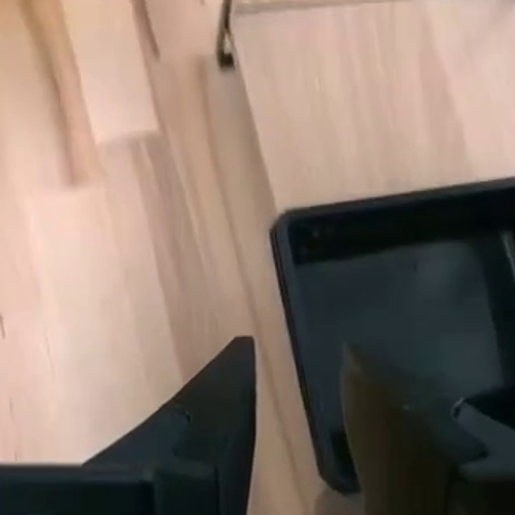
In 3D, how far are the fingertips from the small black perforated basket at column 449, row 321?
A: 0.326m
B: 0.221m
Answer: B
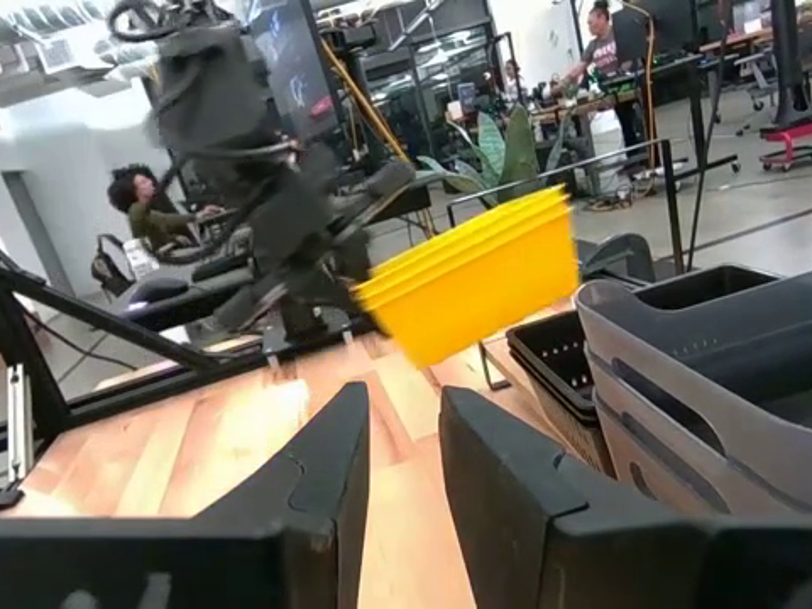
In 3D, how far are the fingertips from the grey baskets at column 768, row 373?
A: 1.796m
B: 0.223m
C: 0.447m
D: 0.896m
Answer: B
